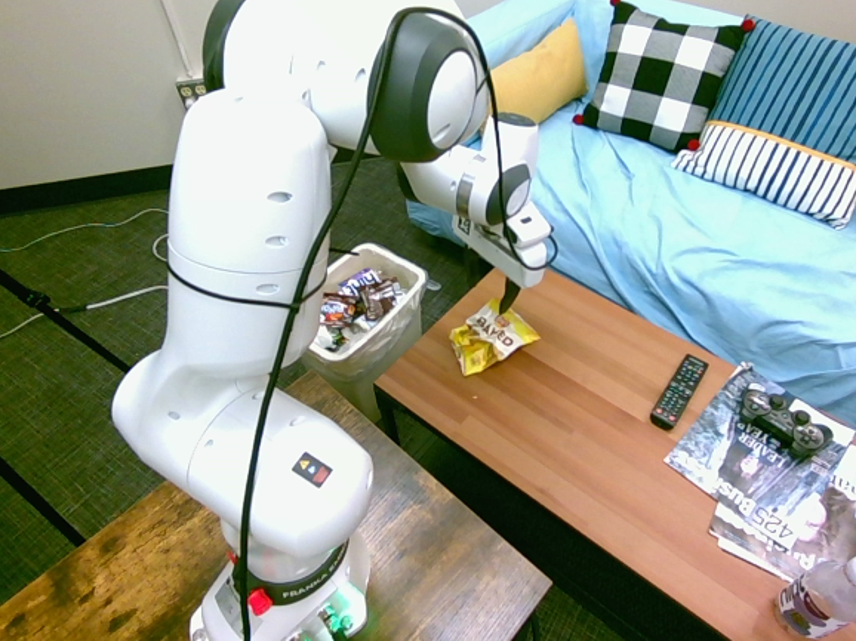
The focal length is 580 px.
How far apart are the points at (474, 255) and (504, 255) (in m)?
0.095
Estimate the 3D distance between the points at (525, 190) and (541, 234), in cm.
9.8
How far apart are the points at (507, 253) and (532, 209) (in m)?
0.082
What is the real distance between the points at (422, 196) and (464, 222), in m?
0.192
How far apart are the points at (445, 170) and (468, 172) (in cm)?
3.4
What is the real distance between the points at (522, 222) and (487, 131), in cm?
14.9
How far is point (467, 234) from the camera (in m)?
1.007
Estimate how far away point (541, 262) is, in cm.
91.1
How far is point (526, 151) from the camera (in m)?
0.824
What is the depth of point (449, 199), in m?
0.800
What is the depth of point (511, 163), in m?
0.794
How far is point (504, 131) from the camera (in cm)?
80.7
